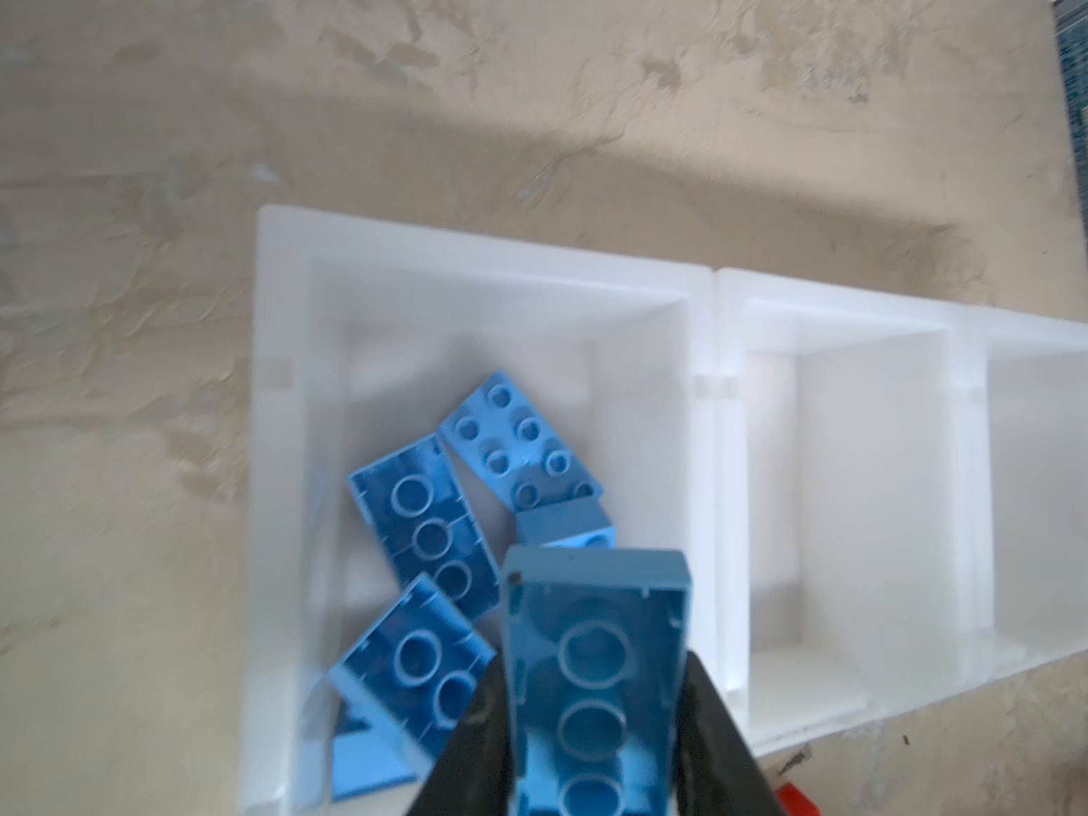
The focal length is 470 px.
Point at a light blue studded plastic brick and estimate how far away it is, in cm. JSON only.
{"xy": [506, 443], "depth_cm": 17.5}
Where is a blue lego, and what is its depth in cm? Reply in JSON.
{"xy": [567, 525], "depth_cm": 16.7}
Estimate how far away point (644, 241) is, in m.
0.226
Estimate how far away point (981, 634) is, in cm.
18.6
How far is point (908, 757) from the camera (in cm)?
28.2
